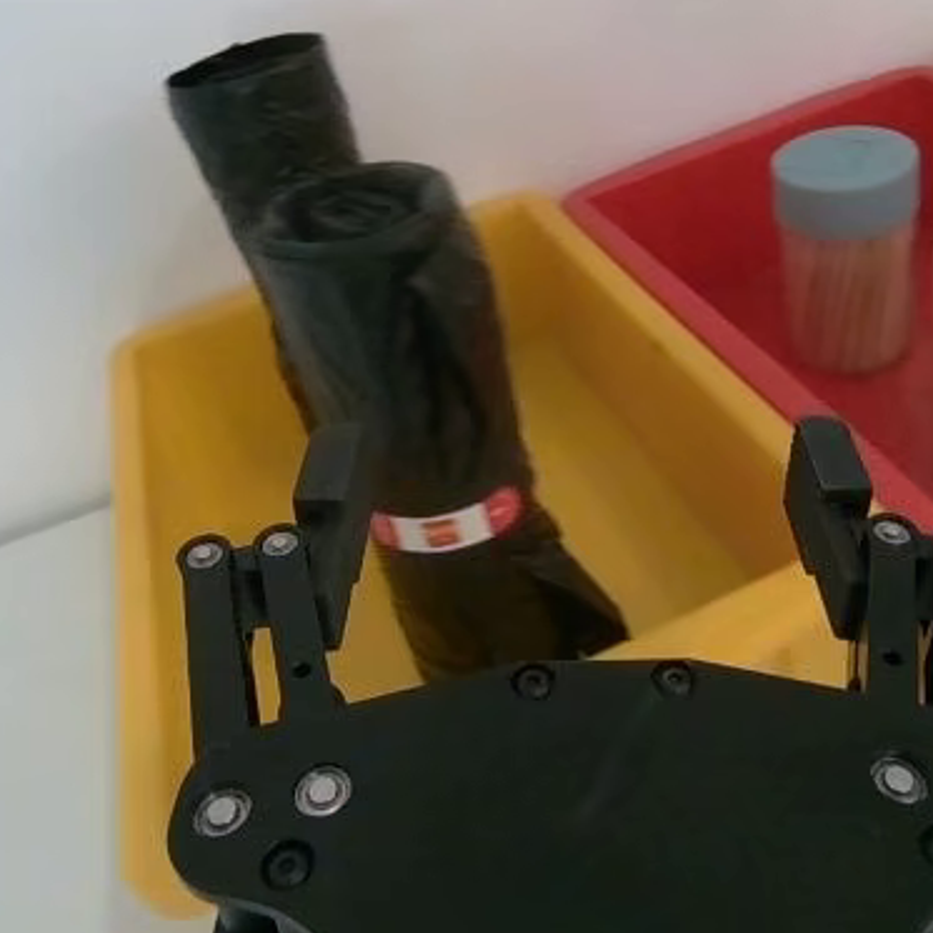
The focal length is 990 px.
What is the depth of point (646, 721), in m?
0.115
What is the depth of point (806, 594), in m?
0.220
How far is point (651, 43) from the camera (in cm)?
39.2
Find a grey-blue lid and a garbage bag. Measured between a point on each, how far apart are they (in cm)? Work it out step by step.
Grey-blue lid: pixel (841, 178), depth: about 33.9 cm
Garbage bag: pixel (368, 258), depth: about 17.9 cm
Difference across the image: about 14.1 cm
Depth difference = 33.9 - 17.9 = 16.0 cm
Distance = sqrt(difference across the image^2 + depth difference^2) = sqrt(14.1^2 + 16.0^2) = 21.3 cm
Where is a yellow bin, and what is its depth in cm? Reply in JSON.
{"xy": [659, 453], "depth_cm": 34.9}
